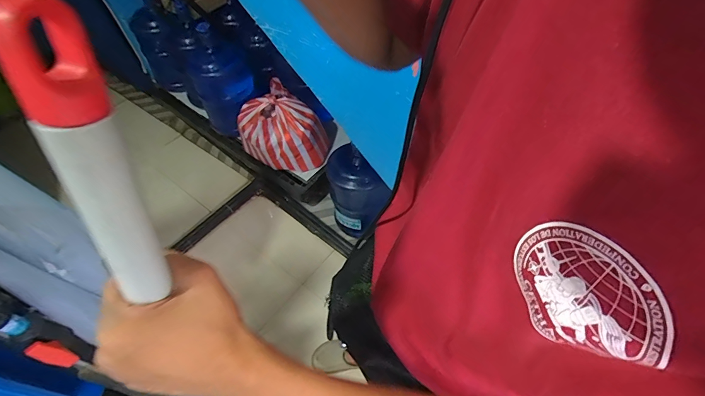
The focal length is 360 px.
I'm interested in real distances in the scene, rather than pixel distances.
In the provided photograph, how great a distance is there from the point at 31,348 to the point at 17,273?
0.37m

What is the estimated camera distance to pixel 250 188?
1.72m

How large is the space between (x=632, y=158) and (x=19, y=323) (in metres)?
0.75

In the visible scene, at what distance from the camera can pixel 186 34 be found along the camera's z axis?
160.6 cm

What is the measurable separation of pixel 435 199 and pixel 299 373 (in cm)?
15.6

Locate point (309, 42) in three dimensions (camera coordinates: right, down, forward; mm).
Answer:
(-100, -360, 836)

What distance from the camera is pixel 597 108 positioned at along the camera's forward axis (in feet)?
0.51

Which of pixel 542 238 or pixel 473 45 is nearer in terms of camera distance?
pixel 542 238

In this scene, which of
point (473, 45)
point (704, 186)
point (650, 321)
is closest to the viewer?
point (704, 186)

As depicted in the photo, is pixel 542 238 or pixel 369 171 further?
pixel 369 171

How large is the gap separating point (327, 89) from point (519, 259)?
2.507 ft

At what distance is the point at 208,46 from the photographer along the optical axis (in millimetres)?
1497

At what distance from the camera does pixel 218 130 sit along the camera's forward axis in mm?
1746

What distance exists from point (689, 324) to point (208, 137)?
211.7 cm

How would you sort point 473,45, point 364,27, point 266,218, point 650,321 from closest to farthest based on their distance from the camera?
1. point 650,321
2. point 473,45
3. point 364,27
4. point 266,218

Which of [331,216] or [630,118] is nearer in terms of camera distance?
[630,118]

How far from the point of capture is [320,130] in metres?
1.57

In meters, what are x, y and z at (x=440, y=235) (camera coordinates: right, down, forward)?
(0.070, 0.030, 0.286)

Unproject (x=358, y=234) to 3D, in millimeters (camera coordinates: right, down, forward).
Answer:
(25, 149, 1482)

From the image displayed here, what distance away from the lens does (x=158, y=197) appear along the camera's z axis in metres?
1.50

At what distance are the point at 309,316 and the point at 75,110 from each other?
1266 mm

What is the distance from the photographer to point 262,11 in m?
0.89

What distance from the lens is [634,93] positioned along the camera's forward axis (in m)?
0.14
